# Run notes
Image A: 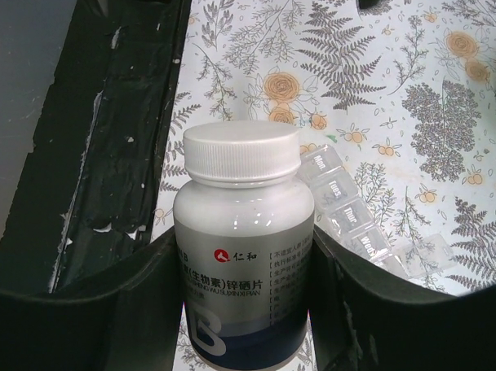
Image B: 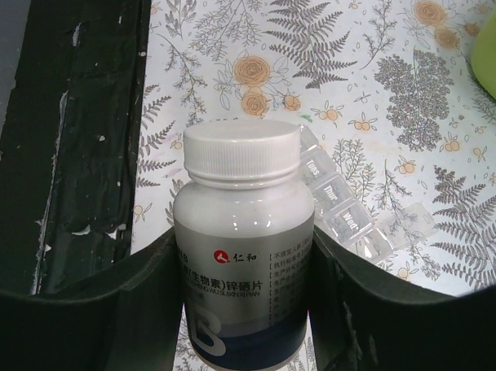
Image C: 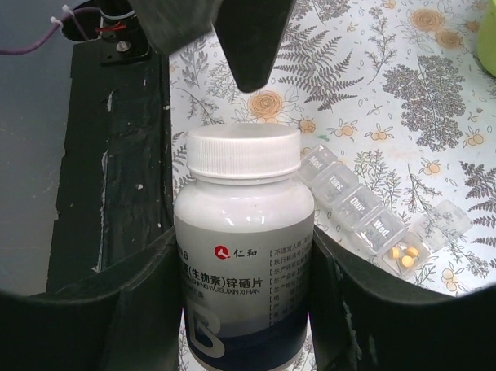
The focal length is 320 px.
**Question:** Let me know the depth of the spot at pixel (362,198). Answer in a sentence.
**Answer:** The spot at pixel (362,198) has a depth from the camera of 0.290 m.

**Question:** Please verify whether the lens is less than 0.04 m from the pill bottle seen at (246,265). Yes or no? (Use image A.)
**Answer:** No

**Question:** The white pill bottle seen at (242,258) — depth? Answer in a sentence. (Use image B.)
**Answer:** The white pill bottle seen at (242,258) appears at a camera distance of 0.096 m.

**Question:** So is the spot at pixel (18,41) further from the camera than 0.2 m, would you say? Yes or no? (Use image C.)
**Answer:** Yes

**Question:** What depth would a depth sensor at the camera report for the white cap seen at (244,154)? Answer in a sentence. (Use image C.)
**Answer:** The distance from the camera to the white cap seen at (244,154) is 0.093 m.

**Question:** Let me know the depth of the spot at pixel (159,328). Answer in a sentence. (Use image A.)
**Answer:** Measured from the camera, the spot at pixel (159,328) is 0.096 m away.

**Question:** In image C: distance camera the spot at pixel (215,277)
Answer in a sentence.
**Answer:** The camera is separated from the spot at pixel (215,277) by 0.100 m.

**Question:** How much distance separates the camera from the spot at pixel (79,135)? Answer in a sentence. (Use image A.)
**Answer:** The spot at pixel (79,135) sits 0.320 m from the camera.

